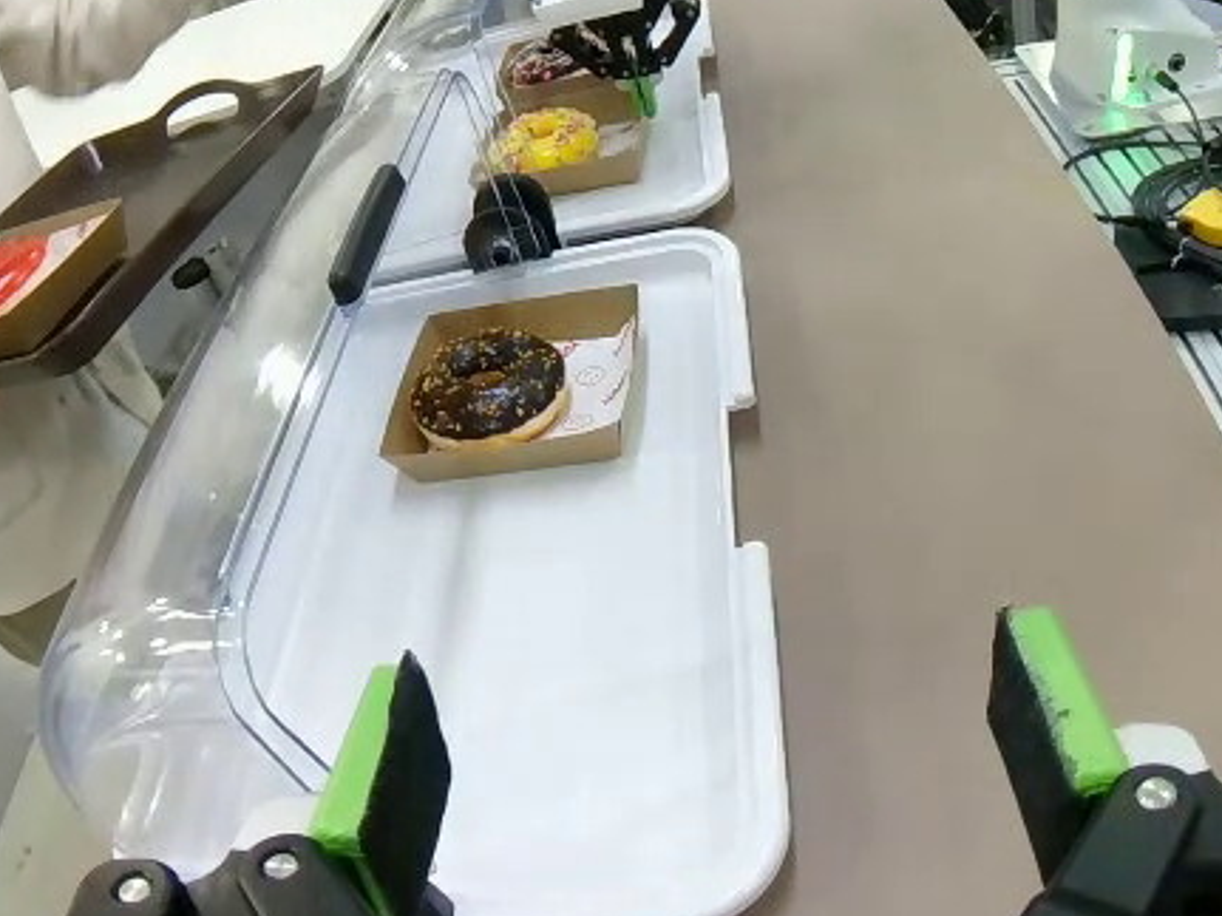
A grasp on the chocolate donut located at (491, 387) requires a jaw opening of about 9.4 cm.
The camera sees the white tray located at (579, 611) at a depth of 48.3 cm.
Measured point to point, the white tray located at (579, 611) and the chocolate donut located at (491, 387) are 15.8 cm apart.
